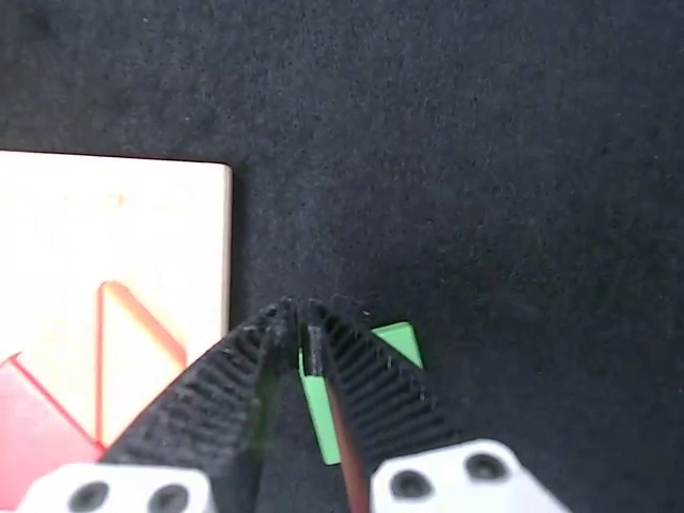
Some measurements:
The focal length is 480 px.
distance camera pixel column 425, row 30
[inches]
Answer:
5.9 inches.
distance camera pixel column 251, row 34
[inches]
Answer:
5.9 inches.
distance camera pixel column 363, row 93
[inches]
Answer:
5.9 inches.
